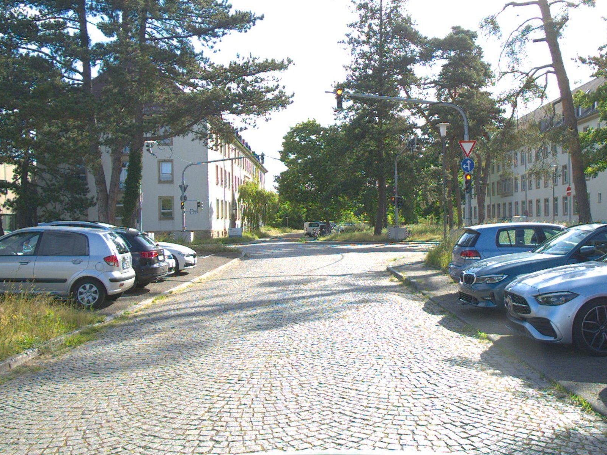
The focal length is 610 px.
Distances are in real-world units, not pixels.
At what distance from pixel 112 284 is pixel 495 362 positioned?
7.66 m

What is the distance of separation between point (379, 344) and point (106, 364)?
3297mm

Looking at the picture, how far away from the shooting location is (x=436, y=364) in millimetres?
6682

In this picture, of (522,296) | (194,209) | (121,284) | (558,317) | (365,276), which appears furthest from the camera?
(194,209)

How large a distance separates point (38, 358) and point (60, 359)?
42 cm

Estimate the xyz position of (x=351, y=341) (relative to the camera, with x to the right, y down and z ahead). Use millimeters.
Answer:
(613, 1394, 7876)

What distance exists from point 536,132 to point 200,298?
24677 mm

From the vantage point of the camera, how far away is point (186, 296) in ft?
45.8

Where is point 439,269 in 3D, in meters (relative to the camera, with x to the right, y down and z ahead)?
(4.15, 1.22, 18.47)

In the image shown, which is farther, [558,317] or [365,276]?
[365,276]

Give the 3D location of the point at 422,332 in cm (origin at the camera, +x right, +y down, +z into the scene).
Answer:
(172, 144, 875)

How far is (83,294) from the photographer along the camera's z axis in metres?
11.8

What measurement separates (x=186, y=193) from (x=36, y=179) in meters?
14.7

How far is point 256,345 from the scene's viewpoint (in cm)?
782

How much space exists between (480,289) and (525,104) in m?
21.6

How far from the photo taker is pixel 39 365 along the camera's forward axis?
7391mm

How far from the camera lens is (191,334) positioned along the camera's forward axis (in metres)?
8.77

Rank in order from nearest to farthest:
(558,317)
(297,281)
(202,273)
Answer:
(558,317) → (297,281) → (202,273)

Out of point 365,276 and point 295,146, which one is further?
point 295,146

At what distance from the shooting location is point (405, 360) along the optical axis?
6.91m

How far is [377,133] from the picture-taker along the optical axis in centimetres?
5309

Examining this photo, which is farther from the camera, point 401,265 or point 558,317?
point 401,265

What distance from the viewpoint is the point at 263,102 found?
104 ft
